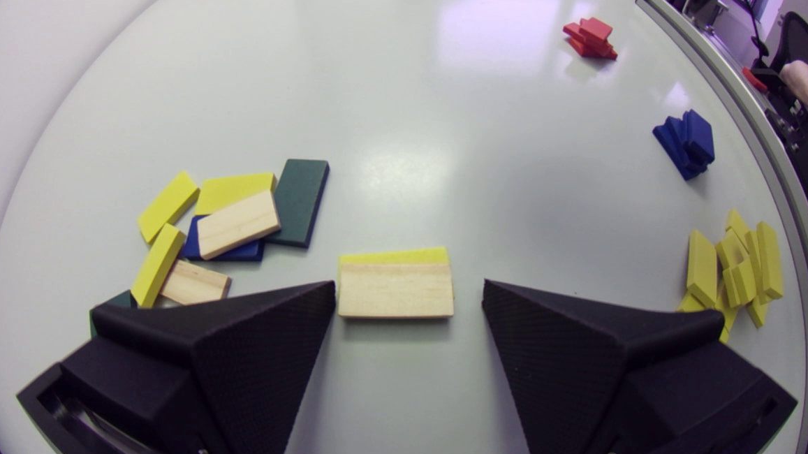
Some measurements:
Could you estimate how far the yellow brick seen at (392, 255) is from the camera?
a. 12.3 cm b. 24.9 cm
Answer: a
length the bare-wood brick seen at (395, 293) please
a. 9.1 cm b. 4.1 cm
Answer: b
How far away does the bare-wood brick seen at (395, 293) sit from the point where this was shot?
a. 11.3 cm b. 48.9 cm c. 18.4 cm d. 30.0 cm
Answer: a
